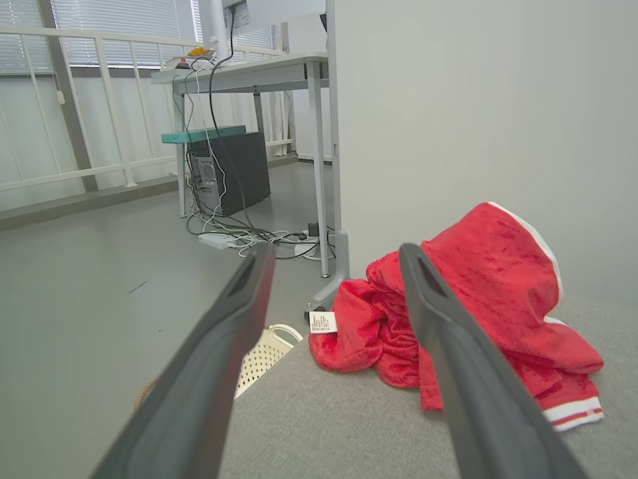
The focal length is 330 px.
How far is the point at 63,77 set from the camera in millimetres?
2011

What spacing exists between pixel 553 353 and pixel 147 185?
281.7 cm

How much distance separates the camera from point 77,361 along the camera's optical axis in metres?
0.972

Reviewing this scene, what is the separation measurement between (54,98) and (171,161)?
2.695 feet

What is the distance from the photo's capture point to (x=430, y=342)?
0.076 m

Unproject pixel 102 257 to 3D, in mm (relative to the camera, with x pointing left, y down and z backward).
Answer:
(1045, 86, -1644)

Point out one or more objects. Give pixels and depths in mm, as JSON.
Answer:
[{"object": "garment", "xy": [500, 280], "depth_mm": 244}]

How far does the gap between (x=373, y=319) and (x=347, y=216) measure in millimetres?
670

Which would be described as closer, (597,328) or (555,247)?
(597,328)

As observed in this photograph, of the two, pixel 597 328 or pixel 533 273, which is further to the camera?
pixel 597 328

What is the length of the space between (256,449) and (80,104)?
8.640ft

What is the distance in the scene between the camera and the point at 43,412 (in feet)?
2.673

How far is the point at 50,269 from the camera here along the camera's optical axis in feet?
5.148

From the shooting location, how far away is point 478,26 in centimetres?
59.6

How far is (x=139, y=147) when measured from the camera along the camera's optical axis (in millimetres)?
2506

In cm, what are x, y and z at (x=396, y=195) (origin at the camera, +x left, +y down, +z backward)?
(-20.6, -11.6, -84.5)

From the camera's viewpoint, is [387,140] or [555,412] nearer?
[555,412]

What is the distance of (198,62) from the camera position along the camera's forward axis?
143.5 centimetres
